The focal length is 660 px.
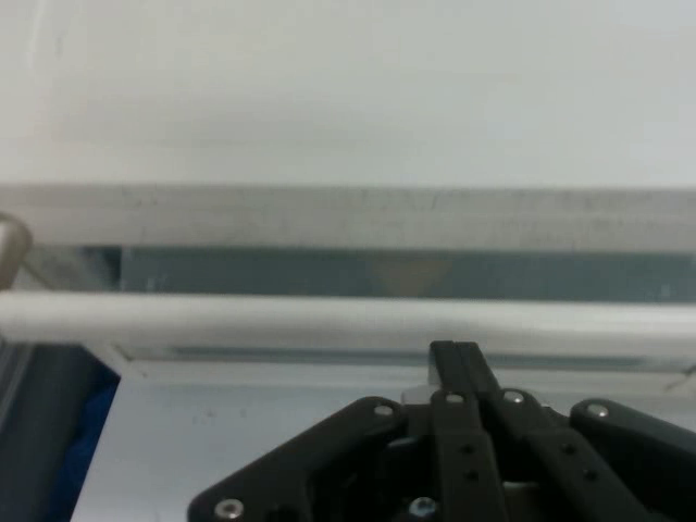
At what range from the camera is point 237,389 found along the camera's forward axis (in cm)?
54.7

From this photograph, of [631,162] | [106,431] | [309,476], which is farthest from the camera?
[106,431]

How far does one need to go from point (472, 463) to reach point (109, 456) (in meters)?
0.489

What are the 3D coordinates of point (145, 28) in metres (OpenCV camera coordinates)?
(-0.093, -0.106, 0.305)

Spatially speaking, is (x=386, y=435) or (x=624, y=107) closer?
(x=386, y=435)

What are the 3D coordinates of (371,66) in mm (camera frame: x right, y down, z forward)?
(10, -85, 290)

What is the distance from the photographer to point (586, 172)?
26.2cm

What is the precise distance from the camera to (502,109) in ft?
0.909

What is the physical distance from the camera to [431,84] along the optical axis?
0.934ft

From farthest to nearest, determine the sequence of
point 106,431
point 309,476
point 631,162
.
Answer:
point 106,431 → point 631,162 → point 309,476

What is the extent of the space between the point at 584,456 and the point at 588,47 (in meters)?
0.227

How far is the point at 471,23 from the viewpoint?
297mm

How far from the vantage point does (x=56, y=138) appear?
280mm

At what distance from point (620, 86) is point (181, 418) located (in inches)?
16.37

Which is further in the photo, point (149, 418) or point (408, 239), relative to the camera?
point (149, 418)

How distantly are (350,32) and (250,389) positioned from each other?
33.6 centimetres

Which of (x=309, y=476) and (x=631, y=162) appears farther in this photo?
(x=631, y=162)

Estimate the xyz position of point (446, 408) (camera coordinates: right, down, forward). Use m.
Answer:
(0.019, 0.030, 0.131)

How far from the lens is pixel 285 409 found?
539 mm

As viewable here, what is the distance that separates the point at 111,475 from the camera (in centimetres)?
52.5

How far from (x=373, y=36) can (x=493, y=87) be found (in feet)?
0.195

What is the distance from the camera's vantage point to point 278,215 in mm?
278

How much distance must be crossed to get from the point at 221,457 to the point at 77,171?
0.319 m
